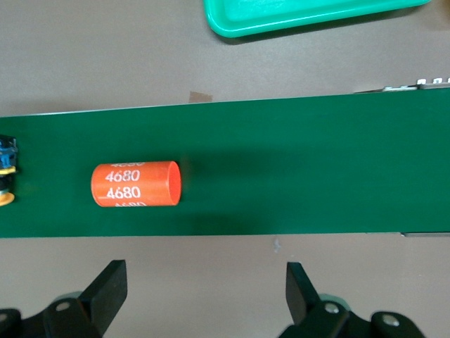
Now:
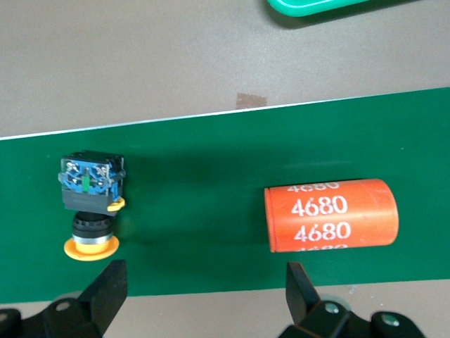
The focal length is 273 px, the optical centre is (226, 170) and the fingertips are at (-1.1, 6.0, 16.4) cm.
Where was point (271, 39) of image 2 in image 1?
[215, 51]
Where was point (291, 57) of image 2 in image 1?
[230, 66]
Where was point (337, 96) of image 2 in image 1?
[264, 97]
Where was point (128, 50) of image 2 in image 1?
[108, 54]
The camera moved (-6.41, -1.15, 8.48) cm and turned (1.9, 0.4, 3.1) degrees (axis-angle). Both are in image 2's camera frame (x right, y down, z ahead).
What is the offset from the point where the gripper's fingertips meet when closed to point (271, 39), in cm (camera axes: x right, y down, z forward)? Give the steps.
In image 1: (215, 51)
Lens distortion: small
Corrected for the turn = (215, 51) rotated by (-1.9, -0.4, -3.1) degrees = (207, 62)
Disparity in x = 207 - 271 = -64 px
Pixels from centre = 207 - 226 = -19 px
Depth = (focal length * move right - pixels from centre * move ahead) / disparity = (273 * (-6.41) - (-19) * 8.48) / (-64) = (-1749.93 - (-161.12)) / (-64) = -1588.81 / (-64) = 24.8 cm
Right of the camera = (x - centre x) * depth / focal length = (271 - 226) * 24.8 / 273 = 4.1 cm
Down from the camera = (y - centre y) * depth / focal length = (39 - 170) * 24.8 / 273 = -11.9 cm
From the fingertips = (right, down, depth) - fingertips = (4.1, -11.9, 24.8) - (-1.1, 6.0, 16.4) = (5.2, -17.9, 8.4) cm
Between the fingers? no
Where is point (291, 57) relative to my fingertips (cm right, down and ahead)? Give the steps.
In image 1: (230, 66)
Lens distortion: small
Corrected for the turn = (230, 66) rotated by (-1.9, -0.4, -3.1) degrees = (223, 76)
Disparity in x = 223 - 291 = -68 px
Pixels from centre = 223 - 226 = -3 px
Depth = (focal length * move right - pixels from centre * move ahead) / disparity = (273 * (-6.41) - (-3) * 8.48) / (-68) = (-1749.93 - (-25.44)) / (-68) = -1724.49 / (-68) = 25.4 cm
Right of the camera = (x - centre x) * depth / focal length = (291 - 226) * 25.4 / 273 = 6.0 cm
Down from the camera = (y - centre y) * depth / focal length = (57 - 170) * 25.4 / 273 = -10.5 cm
From the fingertips = (right, down, depth) - fingertips = (6.0, -10.5, 25.4) - (-1.1, 6.0, 16.4) = (7.1, -16.5, 9.0) cm
Between the fingers? no
